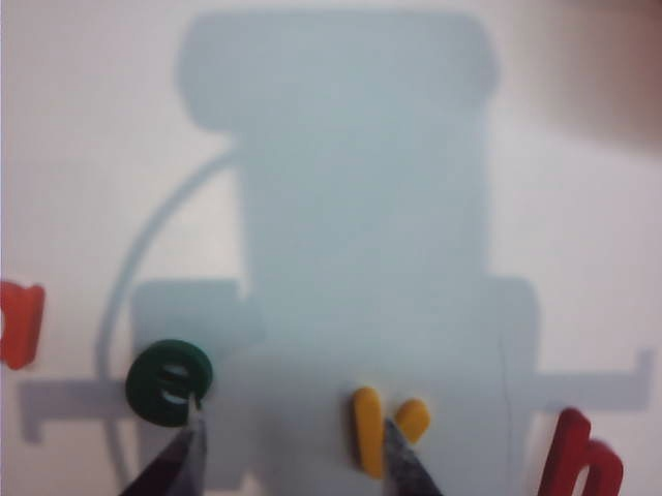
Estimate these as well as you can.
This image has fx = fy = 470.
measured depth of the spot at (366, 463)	13.7 cm
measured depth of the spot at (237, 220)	13.0 cm
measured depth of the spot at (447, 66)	12.7 cm
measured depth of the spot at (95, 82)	12.4 cm
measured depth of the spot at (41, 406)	13.6 cm
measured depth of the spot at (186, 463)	8.5 cm
